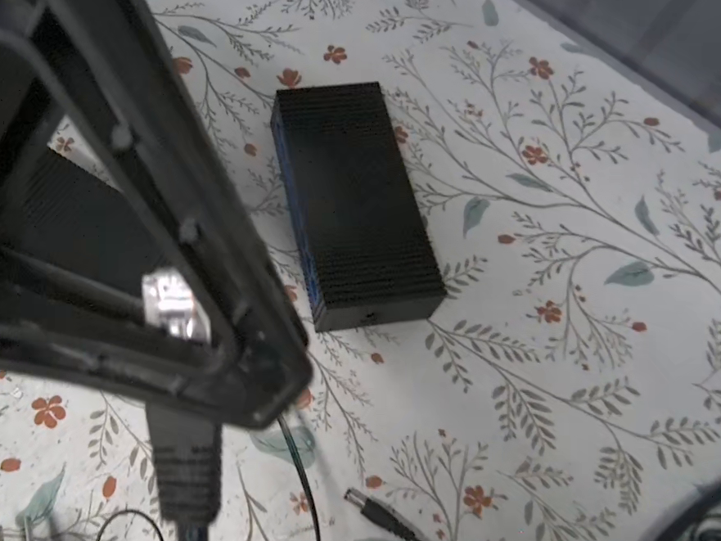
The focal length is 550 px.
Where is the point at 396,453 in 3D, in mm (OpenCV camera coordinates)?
(15, 88, 285)

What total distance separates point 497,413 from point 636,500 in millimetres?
74

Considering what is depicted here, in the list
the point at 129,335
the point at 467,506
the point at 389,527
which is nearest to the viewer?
the point at 129,335

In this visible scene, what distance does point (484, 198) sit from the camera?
0.377 metres

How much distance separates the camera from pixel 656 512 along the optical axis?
1.013ft

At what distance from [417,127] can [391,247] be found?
11.4 cm

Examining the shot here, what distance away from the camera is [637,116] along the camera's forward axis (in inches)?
17.40

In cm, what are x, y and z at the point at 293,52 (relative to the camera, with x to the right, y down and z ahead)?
(-5.1, -14.1, 39.6)

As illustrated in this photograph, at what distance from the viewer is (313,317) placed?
304 mm

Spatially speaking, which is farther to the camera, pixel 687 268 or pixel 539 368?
pixel 687 268

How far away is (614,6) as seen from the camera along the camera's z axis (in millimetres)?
481

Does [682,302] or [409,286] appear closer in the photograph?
[409,286]

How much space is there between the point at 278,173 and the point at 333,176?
4.3 cm

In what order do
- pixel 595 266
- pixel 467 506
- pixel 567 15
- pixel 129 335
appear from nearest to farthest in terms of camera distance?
pixel 129 335 → pixel 467 506 → pixel 595 266 → pixel 567 15

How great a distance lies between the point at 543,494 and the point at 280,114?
9.39 inches

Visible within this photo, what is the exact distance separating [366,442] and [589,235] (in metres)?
0.193

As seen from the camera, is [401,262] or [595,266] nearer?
[401,262]

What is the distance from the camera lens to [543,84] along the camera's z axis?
43.5cm

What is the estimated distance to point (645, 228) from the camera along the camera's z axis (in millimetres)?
395

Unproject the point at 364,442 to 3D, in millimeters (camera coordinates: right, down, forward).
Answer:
(0, 82, 283)

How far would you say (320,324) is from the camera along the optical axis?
0.294 m

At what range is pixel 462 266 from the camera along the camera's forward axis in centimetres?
34.9

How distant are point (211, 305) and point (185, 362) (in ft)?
0.039
